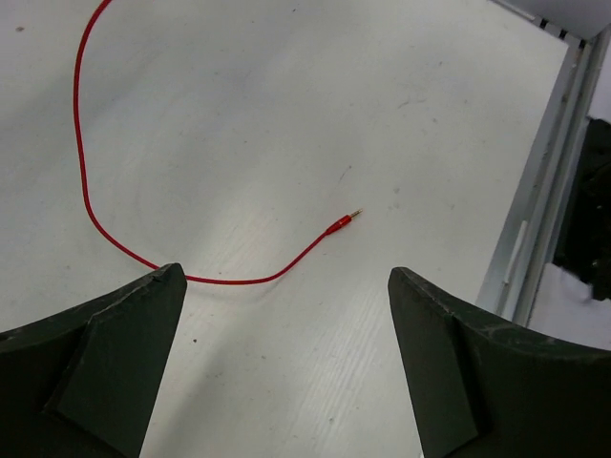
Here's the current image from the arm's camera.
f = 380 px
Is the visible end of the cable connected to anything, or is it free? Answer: Free and unconnected
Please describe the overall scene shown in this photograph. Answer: A slender red cable lies in a loose curve on a pale, slightly marked surface, with its metal-tipped end visible near the middle of the view. Two black gripper fingers extend into the foreground from the lower corners. Metal rails and a dark object appear beyond the edge of the surface on the right.
Please compute the straight-line distance between point (378, 338) and the plug at (343, 224). Tell me briefly. Answer: approx 9.8 cm
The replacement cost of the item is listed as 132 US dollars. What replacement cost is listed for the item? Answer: The listed replacement cost is 132 US dollars.
Guess how far the plug at (343, 224) is from the lens. Tell me briefly. Answer: 32.5 cm from the camera.
whats closer to the camera point (255, 218) or point (578, 157)
Answer in a sentence. Answer: Point (255, 218) is the nearer one.
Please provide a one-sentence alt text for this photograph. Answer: A thin red cable with a metal-tipped plug curves across a pale surface in front of two black gripper fingers.
